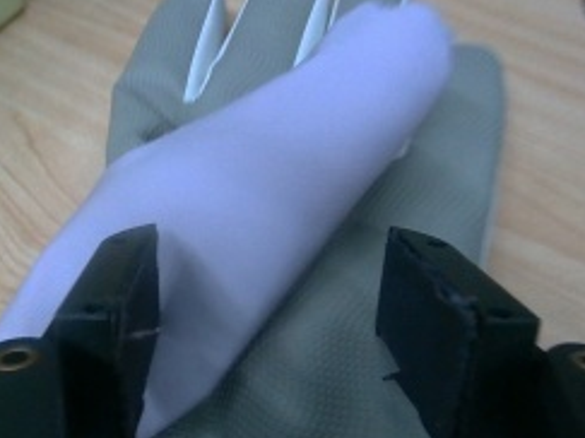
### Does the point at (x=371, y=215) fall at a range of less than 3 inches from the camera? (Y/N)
N

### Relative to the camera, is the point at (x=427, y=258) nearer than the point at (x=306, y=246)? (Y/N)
Y

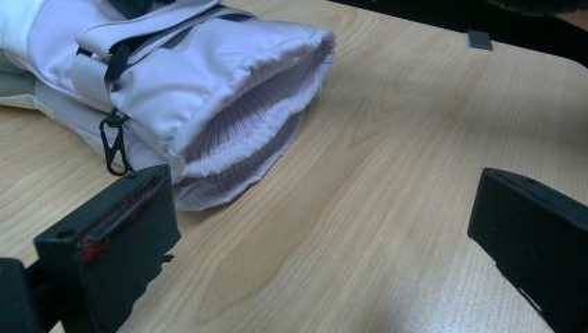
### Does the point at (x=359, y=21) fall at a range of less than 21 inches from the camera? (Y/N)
Y

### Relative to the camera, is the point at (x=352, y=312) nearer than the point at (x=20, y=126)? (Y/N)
Y

